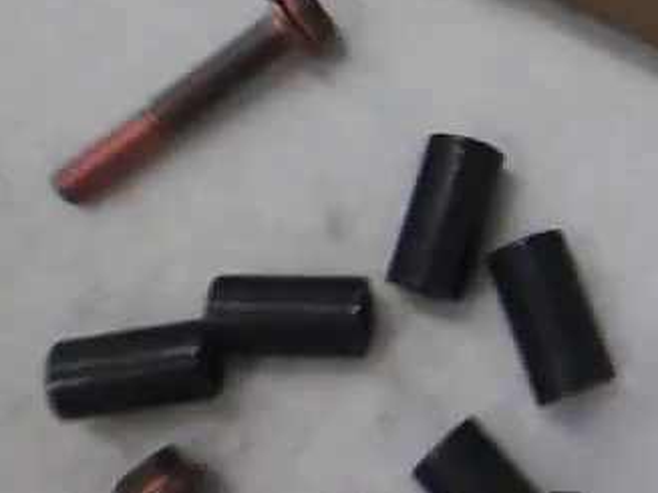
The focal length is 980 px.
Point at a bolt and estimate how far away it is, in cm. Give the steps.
Location: (192, 91)
Edges: (56, 172), (319, 3)
Apparent size = √((319 − 56)² + (172 − 3)²) = 313 px
Physical size ≈ 6.8 cm
Distance = focal length × physical size / apparent size = 980 × 6.8 / 313 = 21.3 cm
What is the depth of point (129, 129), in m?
0.211
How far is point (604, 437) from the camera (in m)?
0.200
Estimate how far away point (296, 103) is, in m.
0.218
